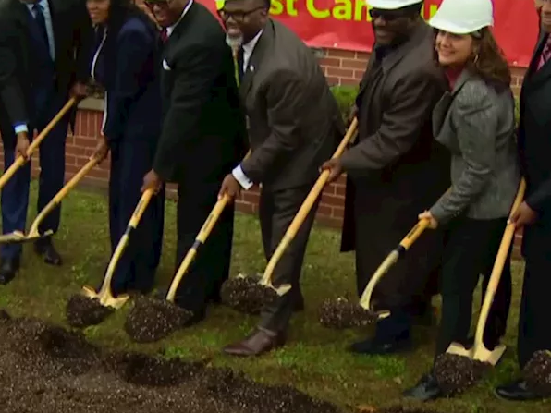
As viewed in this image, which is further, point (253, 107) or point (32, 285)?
point (32, 285)

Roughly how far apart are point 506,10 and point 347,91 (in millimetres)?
1184

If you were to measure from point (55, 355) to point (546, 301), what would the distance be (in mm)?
2392

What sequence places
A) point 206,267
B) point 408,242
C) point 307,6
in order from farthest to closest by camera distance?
point 307,6 → point 206,267 → point 408,242

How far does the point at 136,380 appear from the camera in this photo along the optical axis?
4.66 meters

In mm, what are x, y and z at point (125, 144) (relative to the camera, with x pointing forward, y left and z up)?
(5552, 877, 362)

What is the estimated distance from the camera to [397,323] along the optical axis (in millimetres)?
5111

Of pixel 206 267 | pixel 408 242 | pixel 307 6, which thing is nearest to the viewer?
pixel 408 242

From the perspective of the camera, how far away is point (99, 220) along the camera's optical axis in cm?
738

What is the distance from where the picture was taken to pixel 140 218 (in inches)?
207

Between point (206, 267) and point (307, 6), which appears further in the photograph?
point (307, 6)

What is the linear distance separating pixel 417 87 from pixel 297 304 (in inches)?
67.9

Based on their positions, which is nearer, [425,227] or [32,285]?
[425,227]

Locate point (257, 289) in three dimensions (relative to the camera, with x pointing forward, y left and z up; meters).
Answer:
(4.70, 0.09, -0.41)

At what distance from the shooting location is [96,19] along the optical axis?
17.6ft

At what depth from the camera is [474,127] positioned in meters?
4.21

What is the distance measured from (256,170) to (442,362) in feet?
4.17

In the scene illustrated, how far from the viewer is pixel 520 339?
4614 mm

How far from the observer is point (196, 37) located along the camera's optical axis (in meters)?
4.86

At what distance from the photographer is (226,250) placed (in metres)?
5.44

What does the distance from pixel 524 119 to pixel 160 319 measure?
2.00 m

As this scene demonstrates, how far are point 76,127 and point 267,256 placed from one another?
3471 mm

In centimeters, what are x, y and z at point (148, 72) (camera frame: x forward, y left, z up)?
(543, 72, 77)
